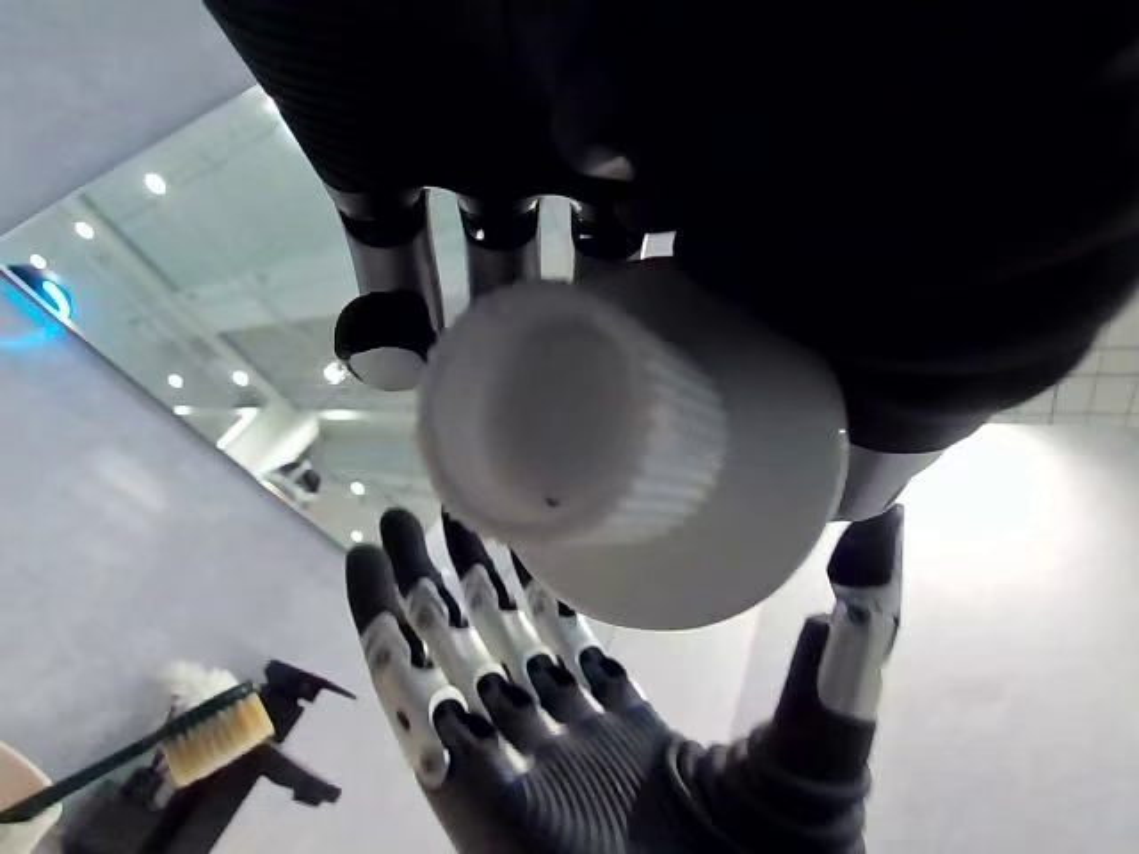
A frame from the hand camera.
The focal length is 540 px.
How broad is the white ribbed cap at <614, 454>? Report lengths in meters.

It's about 0.039 m across.

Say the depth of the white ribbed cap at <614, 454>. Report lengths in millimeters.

Roughly 63 mm.

